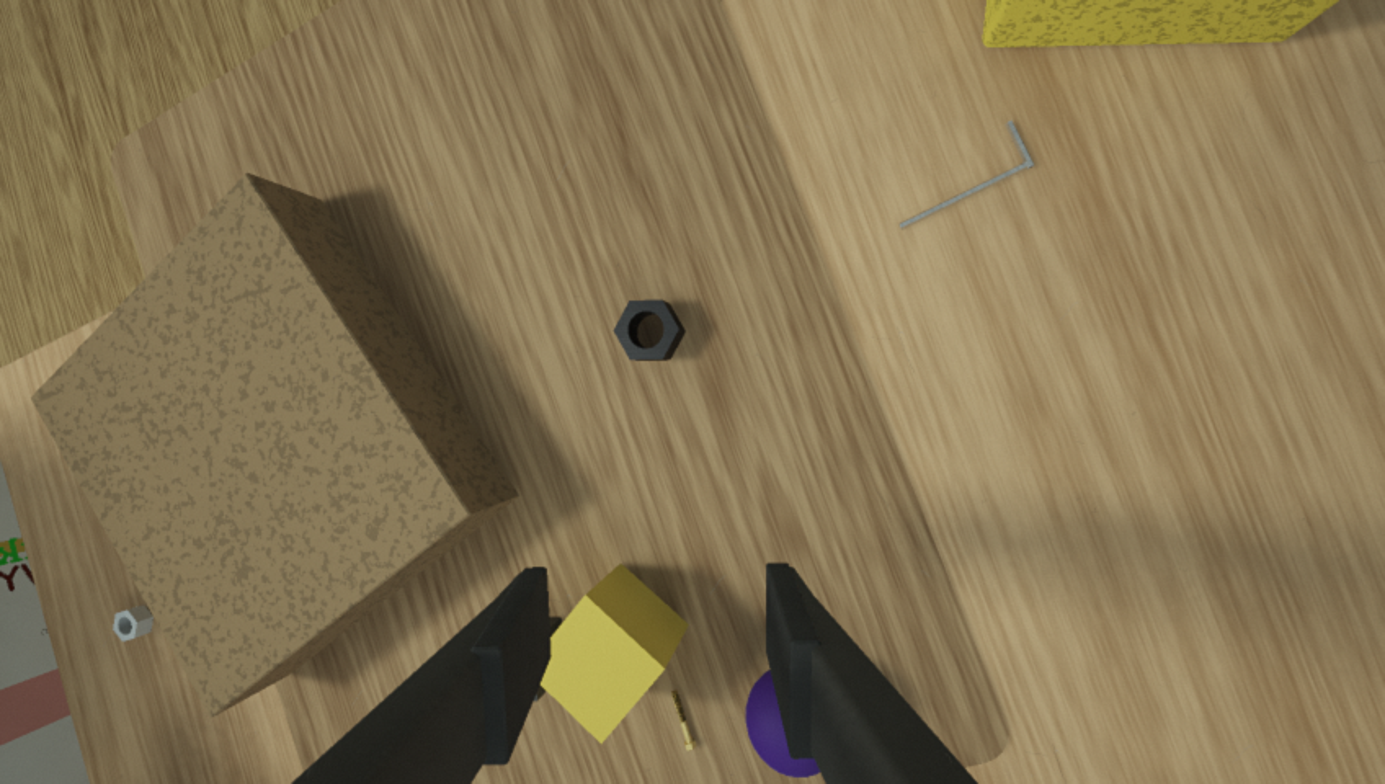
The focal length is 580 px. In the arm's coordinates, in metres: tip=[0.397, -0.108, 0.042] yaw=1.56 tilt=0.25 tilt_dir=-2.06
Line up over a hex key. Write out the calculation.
Hex key: pixel (984, 185)
Spot straight below the gripper: (721, 522)
Gap right in the picture ≈ 0.110 m
Gap up in the picture ≈ 0.138 m
Picture right, in the arm's axes = (cos(yaw), sin(yaw)) = (cos(1.56), sin(1.56)) = (0.011, 1.000)
Picture up, in the arm's axes = (-sin(yaw), cos(yaw)) = (-1.000, 0.011)
Move = gap right × picture right + gap up × picture up = 0.110 × (0.011, 1.000) + 0.138 × (-1.000, 0.011) = (-0.137, 0.112) m
New position = tip + move = (0.397, -0.108) + (-0.137, 0.112) = (0.260, 0.004) m
Distance to move = √((-0.137)² + 0.112²) = 0.177 m
Lined up already (within 0.02 m)? 0.177 ≥ 0.02, so no
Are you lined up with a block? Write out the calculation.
Block: pixel (611, 650)
Spot straight below the gripper: (721, 522)
Gap right in the picture ≈ -0.037 m
Gap up in the picture ≈ -0.042 m
Picture right, in the arm's axes = (cos(yaw), sin(yaw)) = (cos(1.56), sin(1.56)) = (0.011, 1.000)
Picture up, in the arm's axes = (-sin(yaw), cos(yaw)) = (-1.000, 0.011)
Move = gap right × picture right + gap up × picture up = -0.037 × (0.011, 1.000) + (-0.042) × (-1.000, 0.011) = (0.042, -0.037) m
New position = tip + move = (0.397, -0.108) + (0.042, -0.037) = (0.439, -0.145) m
Distance to move = √(0.042² + (-0.037)²) = 0.056 m
Lined up (within 0.02 m)? 0.056 ≥ 0.02, so no
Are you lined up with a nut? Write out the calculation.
Nut: pixel (632, 324)
Spot straight below the gripper: (721, 522)
Gap right in the picture ≈ -0.036 m
Gap up in the picture ≈ 0.089 m
Picture right, in the arm's axes = (cos(yaw), sin(yaw)) = (cos(1.56), sin(1.56)) = (0.011, 1.000)
Picture up, in the arm's axes = (-sin(yaw), cos(yaw)) = (-1.000, 0.011)
Move = gap right × picture right + gap up × picture up = -0.036 × (0.011, 1.000) + 0.089 × (-1.000, 0.011) = (-0.089, -0.035) m
New position = tip + move = (0.397, -0.108) + (-0.089, -0.035) = (0.308, -0.143) m
Distance to move = √((-0.089)² + (-0.035)²) = 0.096 m
Lined up (within 0.02 m)? 0.096 ≥ 0.02, so no
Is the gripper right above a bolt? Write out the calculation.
Bolt: pixel (685, 727)
Spot straight below the gripper: (721, 522)
Gap right in the picture ≈ -0.017 m
Gap up in the picture ≈ -0.092 m
Picture right, in the arm's axes = (cos(yaw), sin(yaw)) = (cos(1.56), sin(1.56)) = (0.011, 1.000)
Picture up, in the arm's axes = (-sin(yaw), cos(yaw)) = (-1.000, 0.011)
Move = gap right × picture right + gap up × picture up = -0.017 × (0.011, 1.000) + (-0.092) × (-1.000, 0.011) = (0.092, -0.018) m
New position = tip + move = (0.397, -0.108) + (0.092, -0.018) = (0.489, -0.126) m
Distance to move = √(0.092² + (-0.018)²) = 0.094 m
Lined up (within 0.02 m)? 0.094 ≥ 0.02, so no
